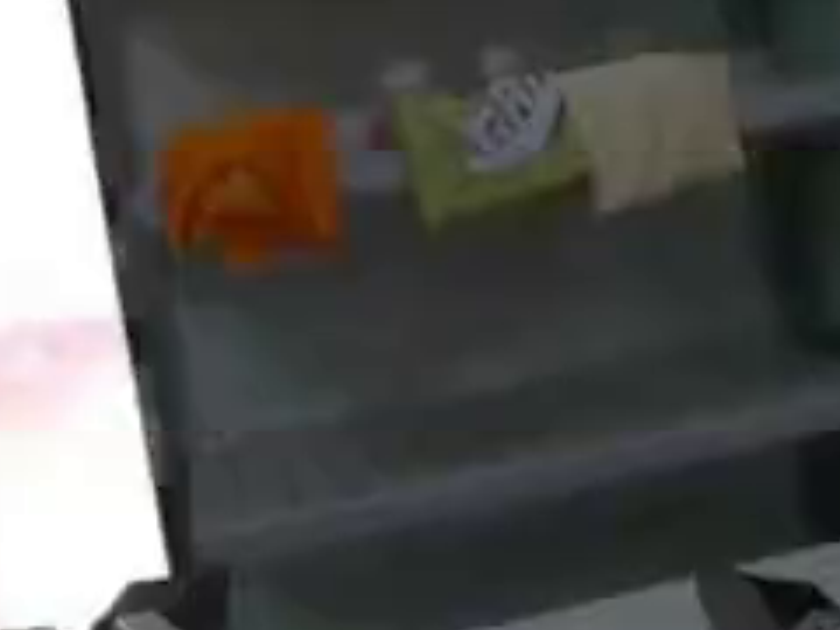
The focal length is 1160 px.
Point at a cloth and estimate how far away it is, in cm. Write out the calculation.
Location: (645, 103)
Edges: (637, 57), (679, 191)
Span in pixels = √((679 - 637)² + (191 - 57)²) = 140 px
Real span ≈ 15.6 cm
Depth = focal length × real span / span in pixels = 1160 × 15.6 / 140 = 129.3 cm
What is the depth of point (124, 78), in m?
1.540
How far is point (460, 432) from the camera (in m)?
1.453
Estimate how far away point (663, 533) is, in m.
1.693
